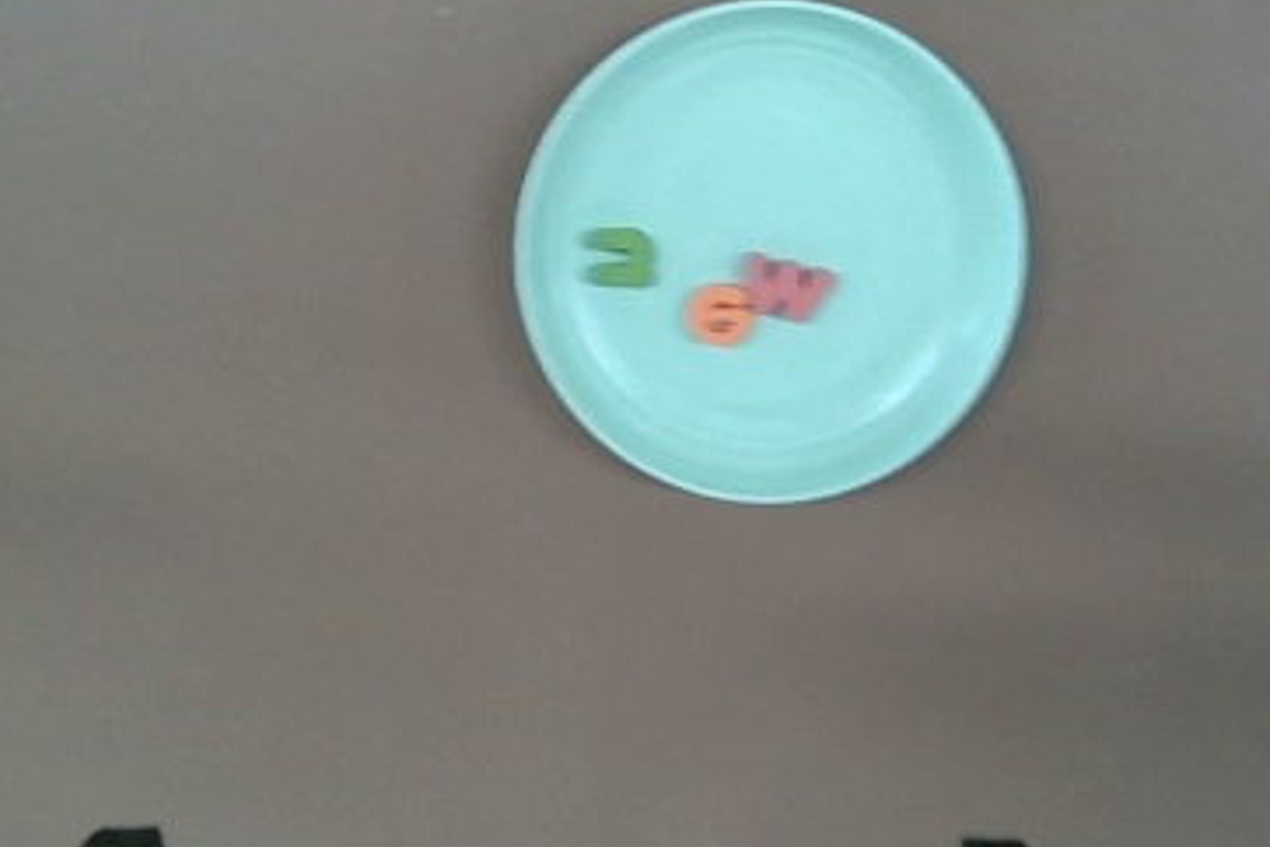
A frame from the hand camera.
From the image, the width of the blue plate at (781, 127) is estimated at 20.1 cm.
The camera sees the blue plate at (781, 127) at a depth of 54.2 cm.
